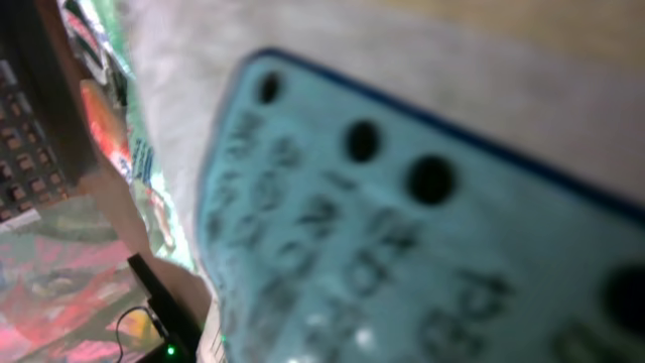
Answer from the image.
Q: From the camera, how far is the spot at pixel (517,57)? Reply in plain English.
A: From where the picture was taken, the spot at pixel (517,57) is about 2.4 inches away.
Q: please estimate depth for the spot at pixel (142,327)
Reply in plain English.
A: The distance from the camera to the spot at pixel (142,327) is 45.4 inches.
Q: From this vantage point, how far off is the spot at pixel (73,18)? Reply in plain English.
A: From the viewpoint of this photo, the spot at pixel (73,18) is 7.2 inches away.
